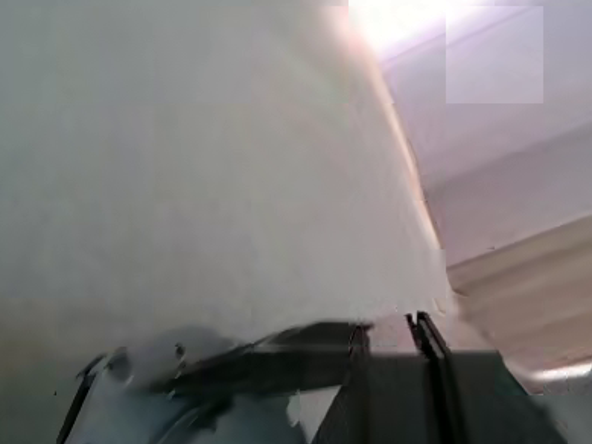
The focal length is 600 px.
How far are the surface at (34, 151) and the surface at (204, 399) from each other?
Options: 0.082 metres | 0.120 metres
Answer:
0.082 metres
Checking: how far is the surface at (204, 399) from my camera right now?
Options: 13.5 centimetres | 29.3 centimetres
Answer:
13.5 centimetres
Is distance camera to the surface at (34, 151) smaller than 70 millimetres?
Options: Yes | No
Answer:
No
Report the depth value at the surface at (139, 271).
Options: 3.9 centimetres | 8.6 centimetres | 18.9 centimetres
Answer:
18.9 centimetres
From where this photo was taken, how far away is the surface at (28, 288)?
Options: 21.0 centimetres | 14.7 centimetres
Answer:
14.7 centimetres
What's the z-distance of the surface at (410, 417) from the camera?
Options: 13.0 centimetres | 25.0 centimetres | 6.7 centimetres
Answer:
6.7 centimetres
